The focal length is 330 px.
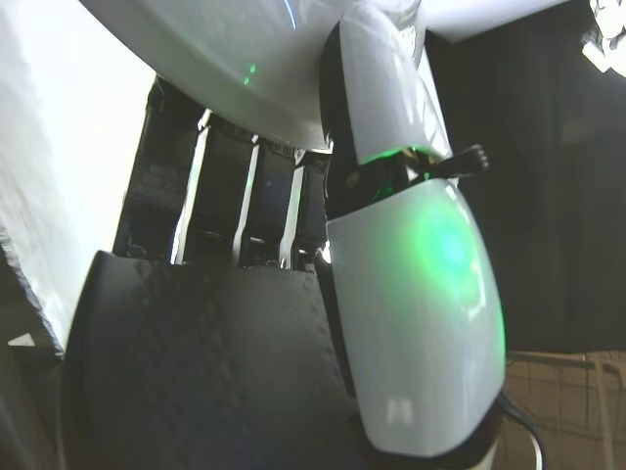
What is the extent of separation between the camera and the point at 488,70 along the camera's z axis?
2.956ft

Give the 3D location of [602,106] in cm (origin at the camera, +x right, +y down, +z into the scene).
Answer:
(74.6, -40.4, 83.4)

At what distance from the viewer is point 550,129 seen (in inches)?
35.35

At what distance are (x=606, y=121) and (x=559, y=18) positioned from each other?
29.8 centimetres

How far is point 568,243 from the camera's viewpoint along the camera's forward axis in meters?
0.952

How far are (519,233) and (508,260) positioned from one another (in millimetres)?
96

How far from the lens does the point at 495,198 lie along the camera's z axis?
1004 mm

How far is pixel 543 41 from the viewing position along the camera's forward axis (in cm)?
84.1

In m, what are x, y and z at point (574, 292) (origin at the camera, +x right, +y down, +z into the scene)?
(0.776, 0.105, 0.978)

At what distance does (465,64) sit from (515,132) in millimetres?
246

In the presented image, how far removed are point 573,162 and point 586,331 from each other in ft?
1.701

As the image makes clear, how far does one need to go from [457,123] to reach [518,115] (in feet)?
0.547

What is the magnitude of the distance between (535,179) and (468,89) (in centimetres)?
33.1

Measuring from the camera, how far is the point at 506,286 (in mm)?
1076

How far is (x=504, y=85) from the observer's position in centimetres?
90.4

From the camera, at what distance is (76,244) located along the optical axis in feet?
0.938

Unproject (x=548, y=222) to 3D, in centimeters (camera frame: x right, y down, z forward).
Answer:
(68.1, -10.7, 96.3)

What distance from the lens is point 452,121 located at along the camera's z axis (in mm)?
980
